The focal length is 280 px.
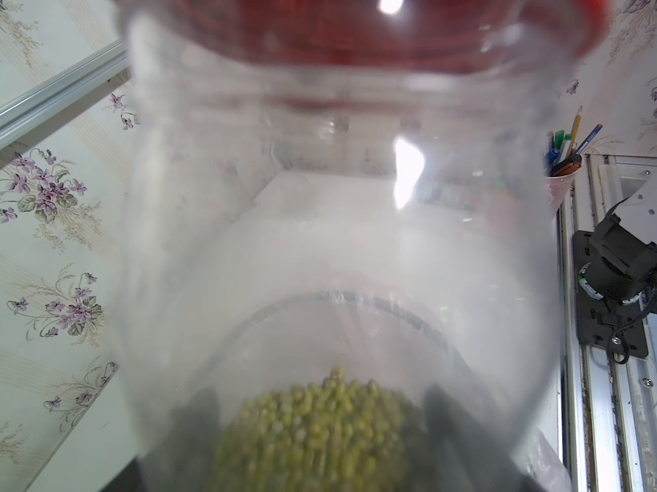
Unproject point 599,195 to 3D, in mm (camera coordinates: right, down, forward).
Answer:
(520, -92, 543)

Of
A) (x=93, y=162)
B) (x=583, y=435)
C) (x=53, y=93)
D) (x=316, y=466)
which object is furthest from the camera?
(x=93, y=162)

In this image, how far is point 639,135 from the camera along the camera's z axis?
0.552 m

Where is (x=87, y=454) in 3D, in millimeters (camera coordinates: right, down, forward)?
(-401, 325, 452)

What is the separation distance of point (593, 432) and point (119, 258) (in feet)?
2.590

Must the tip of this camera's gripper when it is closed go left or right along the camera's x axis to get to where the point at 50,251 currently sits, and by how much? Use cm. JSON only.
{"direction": "left", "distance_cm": 45.8}

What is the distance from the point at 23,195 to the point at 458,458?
0.613 meters

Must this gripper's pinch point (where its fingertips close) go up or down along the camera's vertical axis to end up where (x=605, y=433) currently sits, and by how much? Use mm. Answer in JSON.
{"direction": "down", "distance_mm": 165}

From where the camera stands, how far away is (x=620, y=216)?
33.6 centimetres

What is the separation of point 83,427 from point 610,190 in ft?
3.469

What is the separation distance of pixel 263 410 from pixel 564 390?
0.483 meters

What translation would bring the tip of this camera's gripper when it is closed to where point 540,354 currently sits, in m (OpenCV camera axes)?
(0.303, 0.094, 0.306)

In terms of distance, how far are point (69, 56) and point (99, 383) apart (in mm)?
549

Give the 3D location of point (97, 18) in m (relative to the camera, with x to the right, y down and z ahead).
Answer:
(-0.388, -0.360, 0.450)

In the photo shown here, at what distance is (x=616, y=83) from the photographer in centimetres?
50.9

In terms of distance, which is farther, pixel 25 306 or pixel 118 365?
pixel 118 365

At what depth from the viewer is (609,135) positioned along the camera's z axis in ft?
1.876

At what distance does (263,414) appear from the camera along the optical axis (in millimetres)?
67

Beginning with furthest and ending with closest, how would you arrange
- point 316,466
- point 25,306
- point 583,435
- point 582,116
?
1. point 582,116
2. point 25,306
3. point 583,435
4. point 316,466

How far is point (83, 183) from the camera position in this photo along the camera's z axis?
472 mm

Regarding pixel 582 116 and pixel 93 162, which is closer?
pixel 93 162

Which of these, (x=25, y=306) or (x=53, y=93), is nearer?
(x=53, y=93)

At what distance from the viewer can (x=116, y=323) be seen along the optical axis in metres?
0.550

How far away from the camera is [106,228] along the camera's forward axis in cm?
51.4

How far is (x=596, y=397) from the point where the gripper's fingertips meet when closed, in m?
0.465

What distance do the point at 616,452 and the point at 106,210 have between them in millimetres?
830

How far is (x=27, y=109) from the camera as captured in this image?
14.64 inches
